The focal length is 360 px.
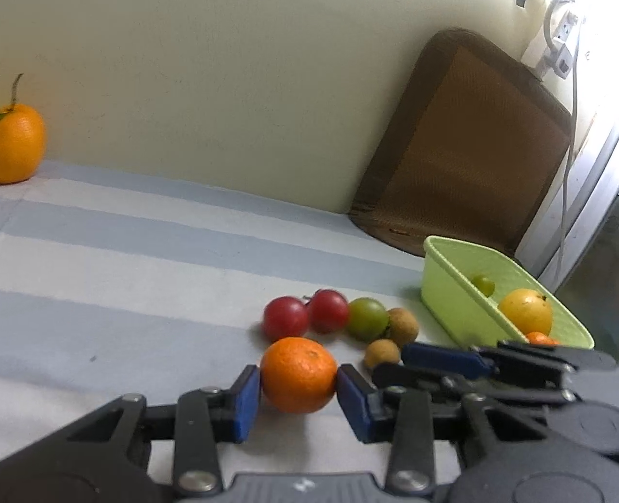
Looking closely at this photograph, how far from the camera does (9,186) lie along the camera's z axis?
0.25 metres

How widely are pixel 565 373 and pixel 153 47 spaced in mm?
441

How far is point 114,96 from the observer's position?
319mm

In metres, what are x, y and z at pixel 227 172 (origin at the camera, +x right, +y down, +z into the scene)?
(-0.095, -0.094, 0.410)

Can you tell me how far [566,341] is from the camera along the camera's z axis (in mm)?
307

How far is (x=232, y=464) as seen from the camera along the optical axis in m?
0.13

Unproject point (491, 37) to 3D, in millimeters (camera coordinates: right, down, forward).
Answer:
(248, -302, 387)

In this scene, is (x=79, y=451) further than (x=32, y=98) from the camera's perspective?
No

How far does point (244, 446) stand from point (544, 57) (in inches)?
22.00

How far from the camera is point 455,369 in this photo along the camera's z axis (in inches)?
7.76

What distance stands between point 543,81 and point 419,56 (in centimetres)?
22.7

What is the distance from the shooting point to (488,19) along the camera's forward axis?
0.37 metres

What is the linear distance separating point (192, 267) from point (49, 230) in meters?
0.12

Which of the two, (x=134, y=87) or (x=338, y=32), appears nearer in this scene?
(x=134, y=87)

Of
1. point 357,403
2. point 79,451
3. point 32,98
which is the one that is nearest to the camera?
point 79,451

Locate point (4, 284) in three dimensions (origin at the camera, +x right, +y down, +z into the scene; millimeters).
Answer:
(-183, 14, 159)

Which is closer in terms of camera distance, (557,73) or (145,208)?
(145,208)

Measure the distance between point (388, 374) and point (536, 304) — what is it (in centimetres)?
19.8

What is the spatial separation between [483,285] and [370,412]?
12.51 inches

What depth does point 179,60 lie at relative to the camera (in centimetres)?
32.3

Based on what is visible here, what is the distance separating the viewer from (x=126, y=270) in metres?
0.22

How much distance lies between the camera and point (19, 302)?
0.508 feet

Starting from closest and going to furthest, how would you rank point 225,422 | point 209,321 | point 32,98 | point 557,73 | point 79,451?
point 79,451 → point 225,422 → point 209,321 → point 32,98 → point 557,73
